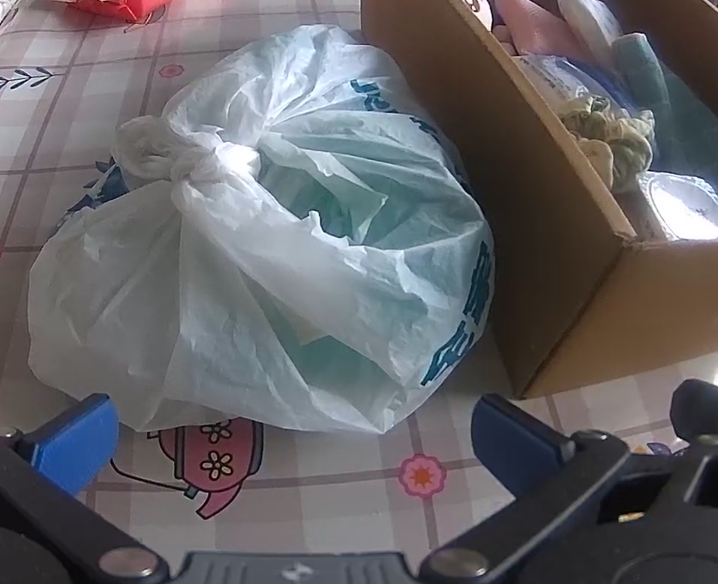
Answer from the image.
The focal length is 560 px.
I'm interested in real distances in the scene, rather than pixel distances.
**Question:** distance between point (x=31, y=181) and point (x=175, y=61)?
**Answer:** roughly 17.2 cm

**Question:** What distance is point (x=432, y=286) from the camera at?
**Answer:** roughly 20.6 cm

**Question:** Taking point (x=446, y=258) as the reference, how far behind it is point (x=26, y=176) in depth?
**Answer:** roughly 13.5 cm

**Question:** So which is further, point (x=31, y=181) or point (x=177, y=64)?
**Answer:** point (x=177, y=64)

